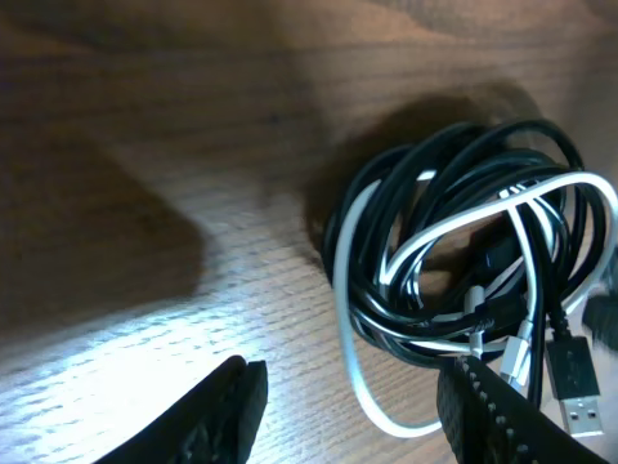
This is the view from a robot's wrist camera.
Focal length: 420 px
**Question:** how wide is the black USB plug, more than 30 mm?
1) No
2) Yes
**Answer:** 1

